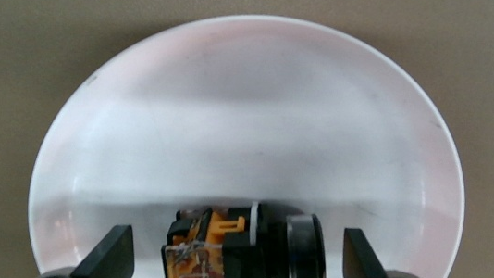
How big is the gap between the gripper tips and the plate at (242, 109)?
Roughly 58 millimeters.
